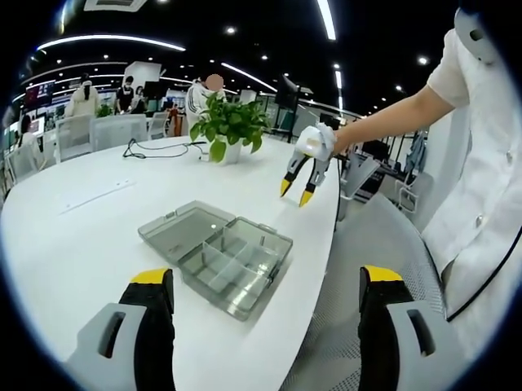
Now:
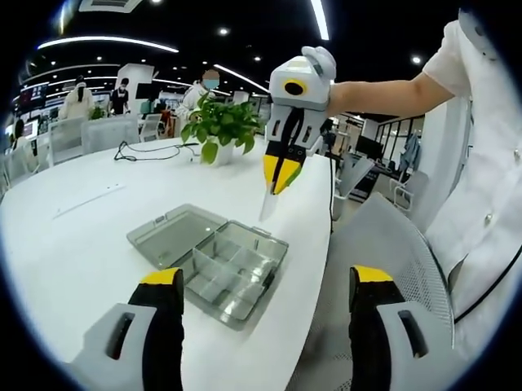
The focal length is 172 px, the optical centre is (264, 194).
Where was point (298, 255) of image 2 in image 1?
[302, 252]
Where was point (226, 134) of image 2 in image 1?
[234, 134]
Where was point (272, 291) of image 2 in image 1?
[276, 284]
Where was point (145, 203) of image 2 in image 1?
[155, 199]
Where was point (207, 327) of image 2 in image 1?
[213, 317]
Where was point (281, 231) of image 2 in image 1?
[287, 228]
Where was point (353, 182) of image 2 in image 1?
[358, 183]
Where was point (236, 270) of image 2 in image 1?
[243, 263]
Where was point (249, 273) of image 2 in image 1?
[255, 267]
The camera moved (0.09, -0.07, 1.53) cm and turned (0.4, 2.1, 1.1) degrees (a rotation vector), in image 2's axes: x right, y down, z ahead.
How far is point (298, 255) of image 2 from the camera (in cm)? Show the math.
In image 1: (302, 252)
Lens distortion: small
Without the rotation = (302, 252) rotated by (-0.4, -2.1, -1.1) degrees = (297, 252)
Disparity in y = 252 - 255 = -3 px, too small to triangulate
Depth ≈ 31.5 cm
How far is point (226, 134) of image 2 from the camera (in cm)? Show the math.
In image 1: (234, 134)
Lens distortion: small
Without the rotation = (234, 134) rotated by (-0.4, -2.1, -1.1) degrees = (226, 136)
Disparity in y = 136 - 134 = 2 px, too small to triangulate
Depth ≈ 64.0 cm
